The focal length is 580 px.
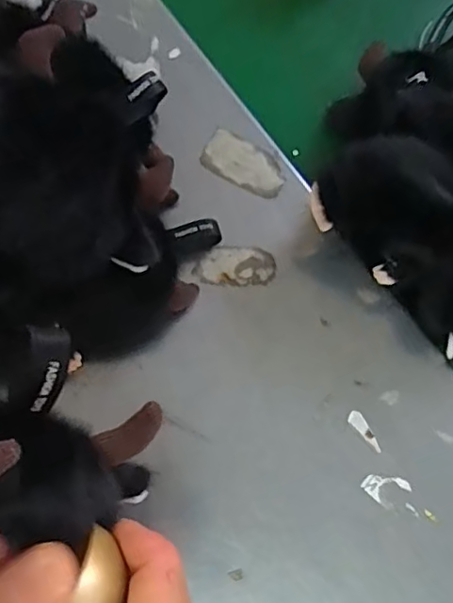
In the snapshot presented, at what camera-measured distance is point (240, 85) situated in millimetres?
397

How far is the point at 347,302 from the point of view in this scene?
0.317 metres

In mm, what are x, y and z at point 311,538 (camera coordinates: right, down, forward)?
(42, 117, 272)

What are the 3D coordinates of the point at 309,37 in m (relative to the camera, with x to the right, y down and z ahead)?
(0.051, -0.165, 0.410)

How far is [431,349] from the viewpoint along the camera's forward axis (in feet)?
1.028

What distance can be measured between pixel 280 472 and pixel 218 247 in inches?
4.90

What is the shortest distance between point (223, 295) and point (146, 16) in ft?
0.583

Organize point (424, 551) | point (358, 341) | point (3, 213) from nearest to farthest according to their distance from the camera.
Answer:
1. point (3, 213)
2. point (424, 551)
3. point (358, 341)

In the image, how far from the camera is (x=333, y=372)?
0.302 meters

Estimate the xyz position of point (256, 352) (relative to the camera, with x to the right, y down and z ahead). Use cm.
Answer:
(1.5, 2.8, 30.0)

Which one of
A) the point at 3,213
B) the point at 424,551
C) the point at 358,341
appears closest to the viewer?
the point at 3,213

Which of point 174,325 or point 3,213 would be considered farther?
point 174,325

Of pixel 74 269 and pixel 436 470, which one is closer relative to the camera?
pixel 74 269

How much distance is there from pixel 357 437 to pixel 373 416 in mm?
14

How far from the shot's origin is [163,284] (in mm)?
286

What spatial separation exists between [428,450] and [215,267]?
146 millimetres

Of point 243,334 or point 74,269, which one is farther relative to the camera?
point 243,334

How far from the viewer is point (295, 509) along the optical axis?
0.908 ft

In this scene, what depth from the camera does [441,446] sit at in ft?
0.962

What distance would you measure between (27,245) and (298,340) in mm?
146

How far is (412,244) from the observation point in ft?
0.970

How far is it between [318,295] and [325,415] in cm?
6.4

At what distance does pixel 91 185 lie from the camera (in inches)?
9.85
